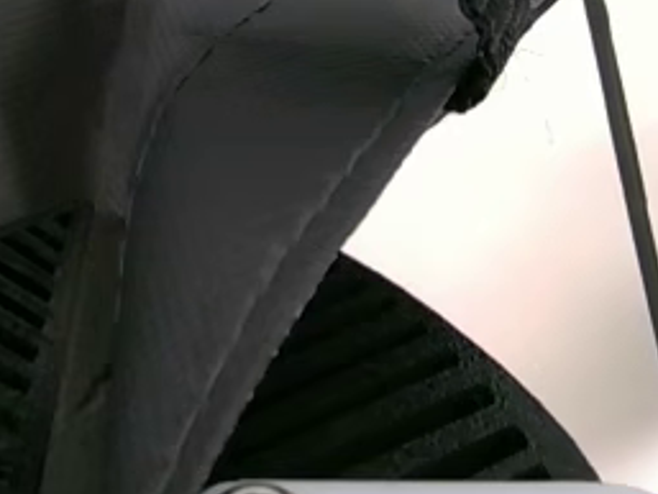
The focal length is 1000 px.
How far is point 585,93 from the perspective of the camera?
0.546m

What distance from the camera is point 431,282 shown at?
467 millimetres

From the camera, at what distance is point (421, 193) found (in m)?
0.466

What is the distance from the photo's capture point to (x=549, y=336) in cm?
51.1

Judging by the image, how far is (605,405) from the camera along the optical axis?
1.743 ft

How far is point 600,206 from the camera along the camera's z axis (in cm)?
54.4

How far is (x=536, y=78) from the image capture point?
1.717 feet

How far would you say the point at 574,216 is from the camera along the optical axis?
53.2 cm

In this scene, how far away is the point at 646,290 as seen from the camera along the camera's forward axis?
0.562 meters
